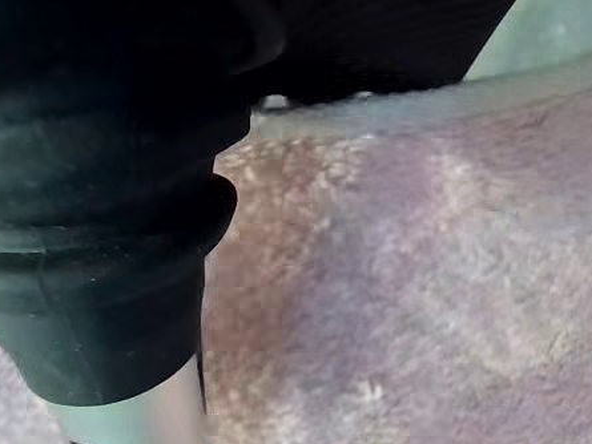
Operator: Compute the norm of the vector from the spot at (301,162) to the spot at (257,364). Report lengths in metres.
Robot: 0.055 metres
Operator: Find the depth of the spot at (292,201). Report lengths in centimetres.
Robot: 10.2 centimetres
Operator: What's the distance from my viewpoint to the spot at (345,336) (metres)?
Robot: 0.112 metres
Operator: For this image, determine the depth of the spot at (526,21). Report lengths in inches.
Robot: 4.1 inches
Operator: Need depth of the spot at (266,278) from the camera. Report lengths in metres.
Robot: 0.104 metres
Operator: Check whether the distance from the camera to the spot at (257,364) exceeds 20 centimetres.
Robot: no
